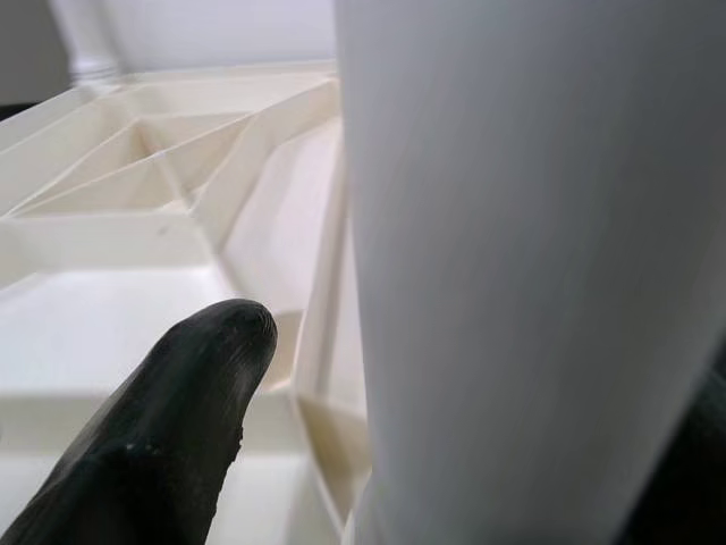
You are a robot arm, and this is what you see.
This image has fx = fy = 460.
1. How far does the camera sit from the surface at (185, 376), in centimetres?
6.6
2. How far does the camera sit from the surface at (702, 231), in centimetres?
6.8
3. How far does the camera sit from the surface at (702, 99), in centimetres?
6.5
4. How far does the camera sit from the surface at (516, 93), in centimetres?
7.5
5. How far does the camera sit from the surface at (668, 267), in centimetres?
6.7
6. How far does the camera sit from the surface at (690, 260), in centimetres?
6.7
